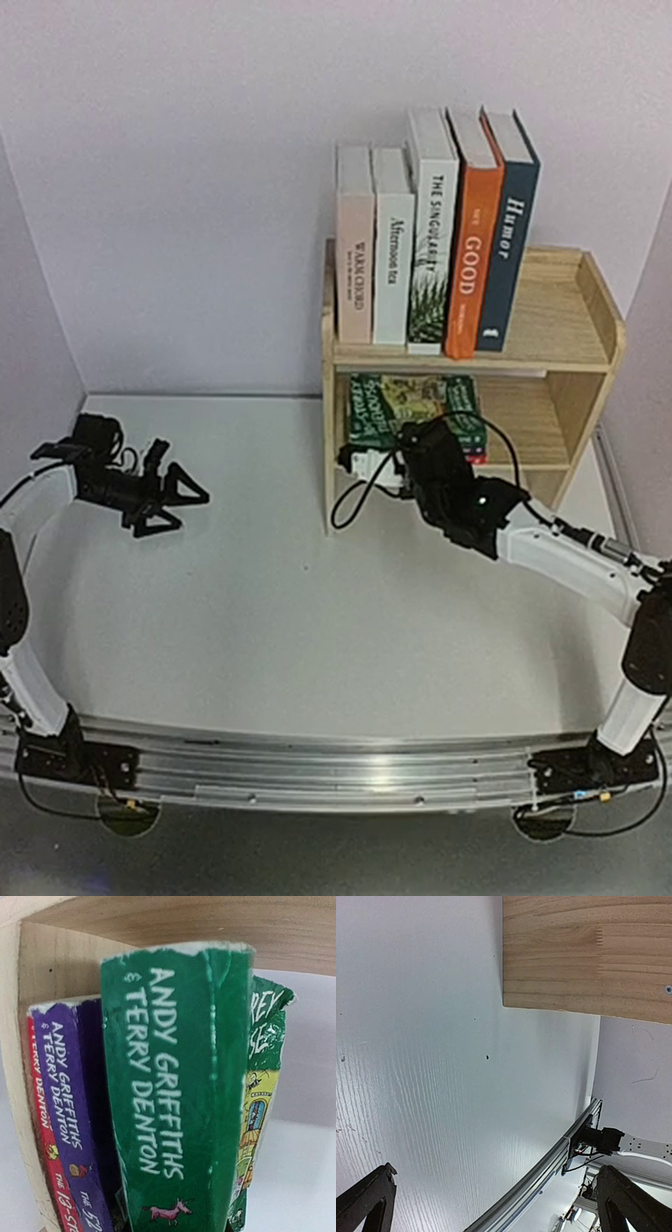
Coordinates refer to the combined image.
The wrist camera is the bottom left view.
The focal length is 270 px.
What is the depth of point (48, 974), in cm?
9.1
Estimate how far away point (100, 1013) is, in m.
0.066
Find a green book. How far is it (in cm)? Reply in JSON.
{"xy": [177, 1108], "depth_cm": 5.2}
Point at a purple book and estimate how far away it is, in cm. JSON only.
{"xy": [76, 1146], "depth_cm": 7.5}
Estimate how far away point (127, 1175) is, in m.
0.061
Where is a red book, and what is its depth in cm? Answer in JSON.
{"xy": [69, 1210], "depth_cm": 10.2}
